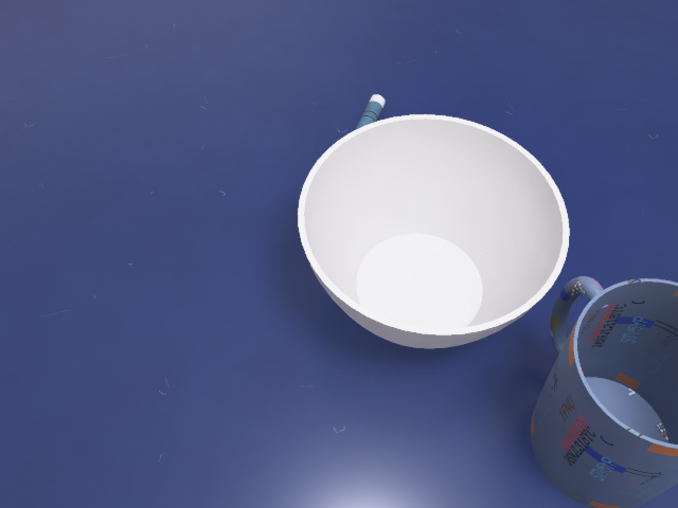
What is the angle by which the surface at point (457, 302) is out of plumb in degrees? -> 90 deg
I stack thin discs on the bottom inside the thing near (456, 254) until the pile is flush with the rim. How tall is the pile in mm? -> 84 millimeters
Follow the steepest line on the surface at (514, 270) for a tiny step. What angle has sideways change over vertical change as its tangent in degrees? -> 26 deg
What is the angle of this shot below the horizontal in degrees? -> 57 deg
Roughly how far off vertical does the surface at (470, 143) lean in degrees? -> 14 deg
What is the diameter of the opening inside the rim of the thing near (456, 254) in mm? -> 158 millimeters
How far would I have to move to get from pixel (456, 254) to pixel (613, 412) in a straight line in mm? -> 150 millimeters
